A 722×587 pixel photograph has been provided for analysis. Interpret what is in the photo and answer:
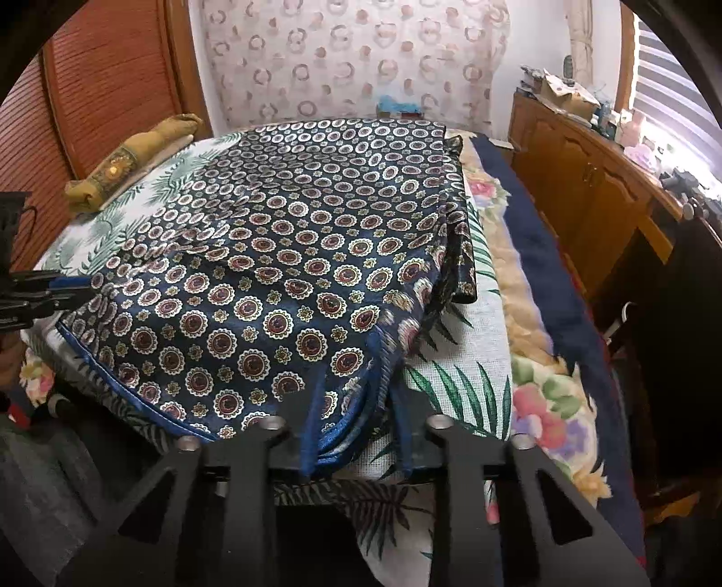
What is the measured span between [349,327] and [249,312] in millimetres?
52

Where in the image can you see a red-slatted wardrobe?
(90, 90)

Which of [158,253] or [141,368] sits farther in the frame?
[158,253]

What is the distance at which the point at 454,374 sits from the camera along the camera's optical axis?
12.7 cm

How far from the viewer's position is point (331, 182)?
9.06 inches

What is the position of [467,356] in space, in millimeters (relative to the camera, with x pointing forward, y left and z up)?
(132, -58, -29)

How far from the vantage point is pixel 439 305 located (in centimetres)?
13.9

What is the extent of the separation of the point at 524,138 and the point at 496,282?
6.683 ft

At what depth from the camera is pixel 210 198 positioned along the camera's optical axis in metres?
0.233

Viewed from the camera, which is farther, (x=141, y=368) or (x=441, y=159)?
(x=441, y=159)

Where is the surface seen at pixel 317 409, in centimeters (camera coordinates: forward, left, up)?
(8.9, 1.2, -3.7)

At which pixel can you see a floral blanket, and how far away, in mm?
[530,365], 382 mm

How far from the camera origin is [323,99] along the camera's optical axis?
171.5 centimetres

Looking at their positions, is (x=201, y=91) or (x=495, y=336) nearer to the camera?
(x=495, y=336)

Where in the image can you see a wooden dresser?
(587,172)

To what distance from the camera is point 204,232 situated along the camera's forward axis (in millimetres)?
187

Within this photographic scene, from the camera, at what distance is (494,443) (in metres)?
0.066

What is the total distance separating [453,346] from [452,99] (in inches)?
85.77

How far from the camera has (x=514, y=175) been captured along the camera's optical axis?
0.855m

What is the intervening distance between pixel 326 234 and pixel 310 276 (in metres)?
0.042
